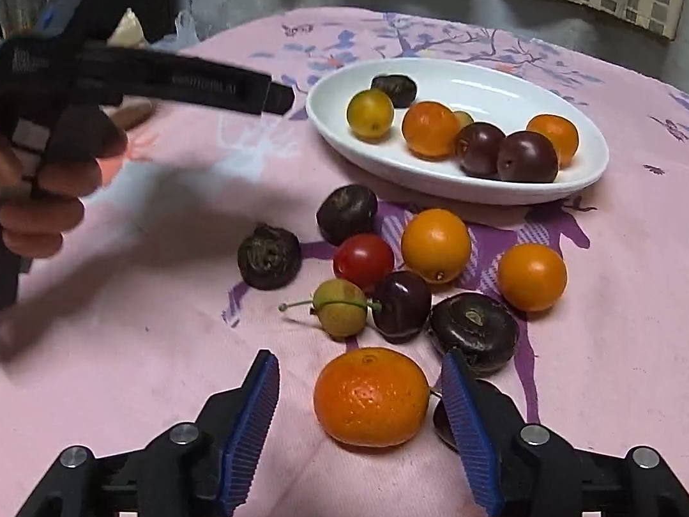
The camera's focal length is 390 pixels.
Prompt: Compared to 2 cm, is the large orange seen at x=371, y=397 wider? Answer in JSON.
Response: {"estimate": true}

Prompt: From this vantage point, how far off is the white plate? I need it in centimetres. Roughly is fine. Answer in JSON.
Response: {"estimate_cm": 36}

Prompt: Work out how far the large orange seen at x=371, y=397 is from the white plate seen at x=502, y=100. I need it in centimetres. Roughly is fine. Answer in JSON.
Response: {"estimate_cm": 34}

